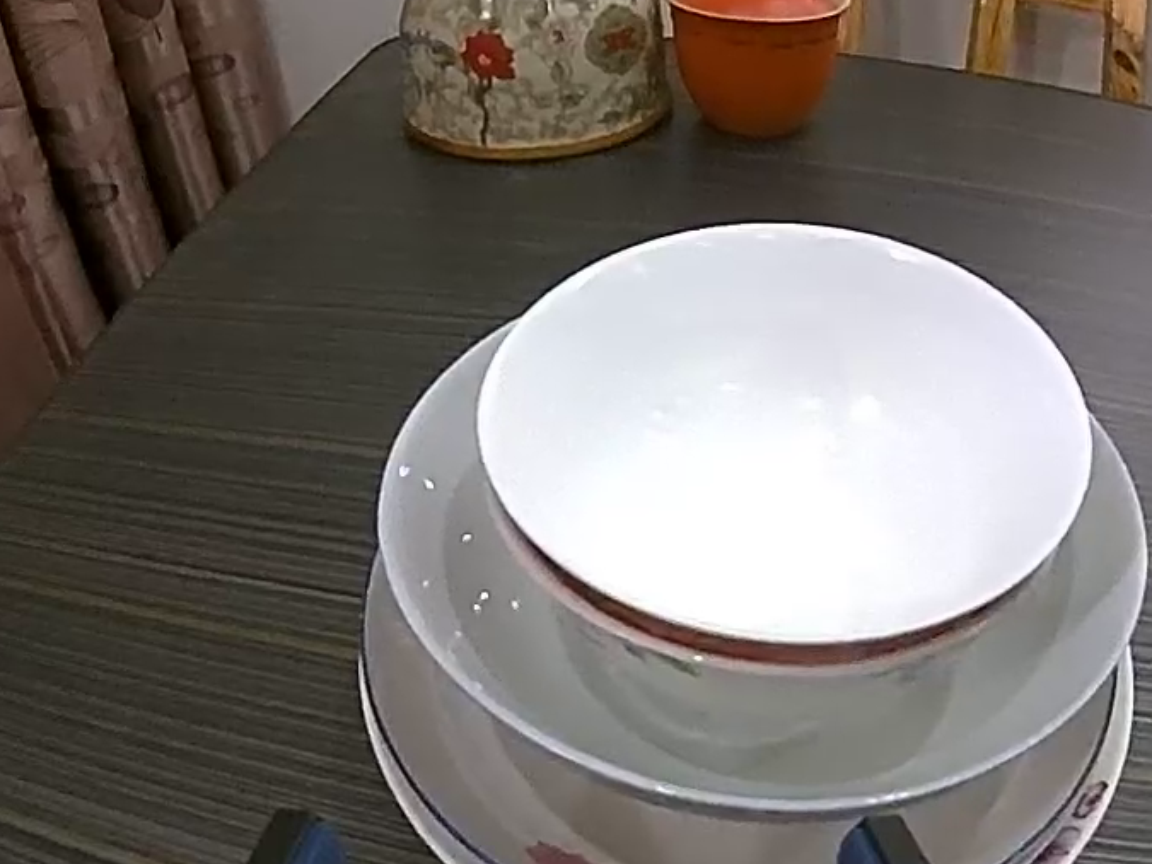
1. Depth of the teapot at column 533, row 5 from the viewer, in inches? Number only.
16.4
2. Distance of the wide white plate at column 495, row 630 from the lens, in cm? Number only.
17.8
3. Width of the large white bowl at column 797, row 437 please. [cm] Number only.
11.1
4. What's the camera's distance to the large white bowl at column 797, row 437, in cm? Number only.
20.0
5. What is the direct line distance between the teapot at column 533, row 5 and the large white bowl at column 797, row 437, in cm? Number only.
31.1
